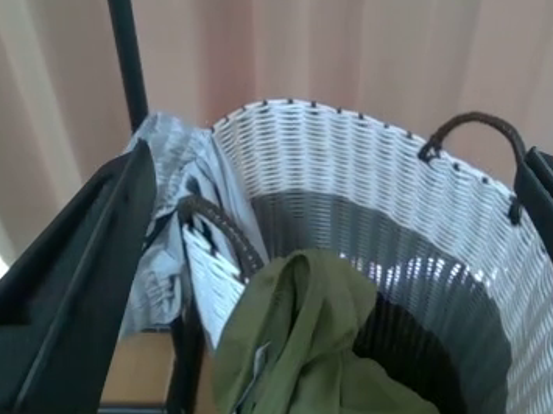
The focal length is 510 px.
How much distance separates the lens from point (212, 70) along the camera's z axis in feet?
2.476

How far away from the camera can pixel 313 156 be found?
0.696 m

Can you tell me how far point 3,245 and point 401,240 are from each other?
0.690 meters

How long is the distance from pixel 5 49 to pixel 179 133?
0.459m

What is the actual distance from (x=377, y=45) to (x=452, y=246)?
1.097ft

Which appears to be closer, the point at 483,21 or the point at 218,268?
the point at 218,268

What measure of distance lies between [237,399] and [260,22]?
54.0cm

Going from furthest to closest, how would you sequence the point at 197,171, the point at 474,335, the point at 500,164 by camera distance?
the point at 500,164, the point at 474,335, the point at 197,171

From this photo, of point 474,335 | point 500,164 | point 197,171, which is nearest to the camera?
point 197,171

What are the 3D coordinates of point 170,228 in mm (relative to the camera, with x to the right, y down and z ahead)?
(-86, 17, 422)

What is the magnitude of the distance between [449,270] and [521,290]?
0.124 m

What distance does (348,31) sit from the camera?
74.3 centimetres

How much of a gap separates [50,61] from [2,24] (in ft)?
0.238

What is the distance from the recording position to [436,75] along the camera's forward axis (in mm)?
767

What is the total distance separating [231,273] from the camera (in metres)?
0.403

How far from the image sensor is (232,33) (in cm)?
72.3

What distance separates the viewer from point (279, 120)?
2.258 feet

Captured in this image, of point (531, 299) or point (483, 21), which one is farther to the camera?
point (483, 21)

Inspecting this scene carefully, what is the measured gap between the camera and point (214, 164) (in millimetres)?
404

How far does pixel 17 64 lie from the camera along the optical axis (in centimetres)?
72.1

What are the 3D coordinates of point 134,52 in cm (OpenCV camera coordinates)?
(-13.8, -15.1, 49.7)

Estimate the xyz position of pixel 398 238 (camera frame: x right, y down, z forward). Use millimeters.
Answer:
(162, 43, 670)

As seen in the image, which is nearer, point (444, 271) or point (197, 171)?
point (197, 171)
